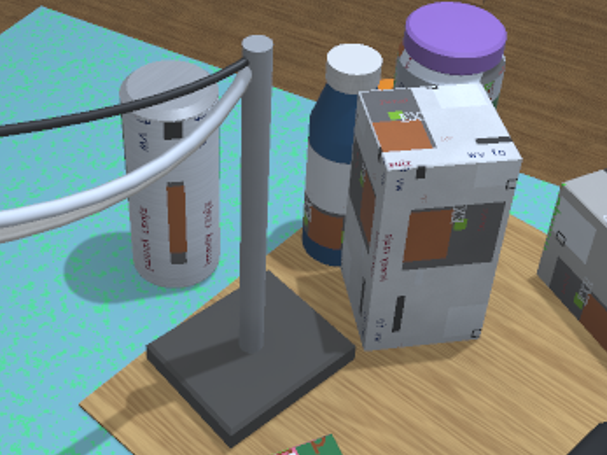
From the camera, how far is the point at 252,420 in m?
0.514

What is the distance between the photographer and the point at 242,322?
527 mm

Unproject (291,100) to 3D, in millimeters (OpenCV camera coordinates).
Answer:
(-9, -95, 732)

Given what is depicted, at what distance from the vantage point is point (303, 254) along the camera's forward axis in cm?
61.6

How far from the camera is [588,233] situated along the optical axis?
553mm

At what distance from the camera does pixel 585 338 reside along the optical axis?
0.580 m

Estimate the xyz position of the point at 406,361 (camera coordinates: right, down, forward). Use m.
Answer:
(0.057, 0.073, 0.562)

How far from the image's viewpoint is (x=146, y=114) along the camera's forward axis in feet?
1.645

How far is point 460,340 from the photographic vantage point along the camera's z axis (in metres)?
0.573

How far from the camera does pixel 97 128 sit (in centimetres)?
69.8

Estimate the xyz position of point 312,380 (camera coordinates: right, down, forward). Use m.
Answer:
(0.004, 0.080, 0.536)

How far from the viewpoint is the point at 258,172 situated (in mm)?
451
